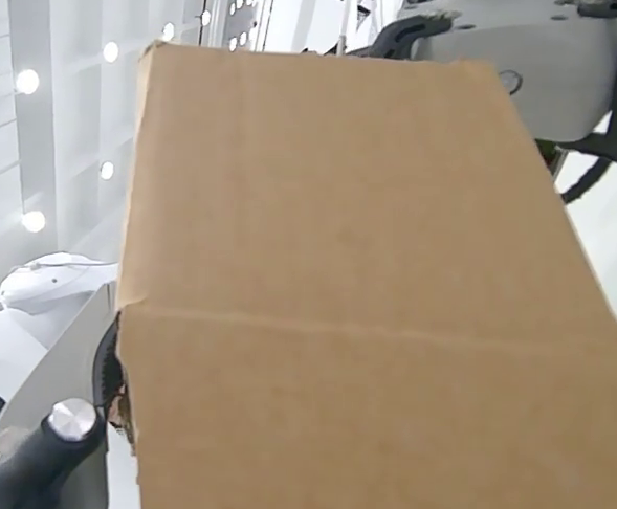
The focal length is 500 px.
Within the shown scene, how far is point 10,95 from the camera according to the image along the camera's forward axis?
4.336 metres

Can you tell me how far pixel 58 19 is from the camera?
14.837ft

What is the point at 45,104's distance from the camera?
466.3cm

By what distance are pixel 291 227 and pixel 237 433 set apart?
35 millimetres

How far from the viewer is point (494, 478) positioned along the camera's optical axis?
0.224 feet

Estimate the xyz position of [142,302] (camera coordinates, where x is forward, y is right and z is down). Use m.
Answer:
(0.067, -0.023, 0.006)

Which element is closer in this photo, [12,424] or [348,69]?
[12,424]

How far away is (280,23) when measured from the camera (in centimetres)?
649.2

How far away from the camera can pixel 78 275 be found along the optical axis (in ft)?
1.719

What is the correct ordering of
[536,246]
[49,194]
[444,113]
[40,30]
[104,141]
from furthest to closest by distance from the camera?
[104,141], [49,194], [40,30], [444,113], [536,246]

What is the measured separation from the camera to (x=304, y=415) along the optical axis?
0.213 feet

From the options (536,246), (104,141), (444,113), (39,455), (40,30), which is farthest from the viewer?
(104,141)

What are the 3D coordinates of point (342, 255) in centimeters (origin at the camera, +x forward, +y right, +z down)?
(8.3, 0.5, 0.0)

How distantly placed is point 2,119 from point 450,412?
533.6 cm

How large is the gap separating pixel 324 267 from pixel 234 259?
0.014 m

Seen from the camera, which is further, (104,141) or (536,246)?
(104,141)

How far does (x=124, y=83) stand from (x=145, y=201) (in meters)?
6.499

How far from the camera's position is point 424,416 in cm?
6.9

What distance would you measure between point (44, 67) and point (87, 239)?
219.2cm

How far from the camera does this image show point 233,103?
104 millimetres

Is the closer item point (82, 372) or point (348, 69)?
point (82, 372)

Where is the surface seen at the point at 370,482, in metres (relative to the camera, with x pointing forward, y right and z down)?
(0.063, 0.007, 0.028)
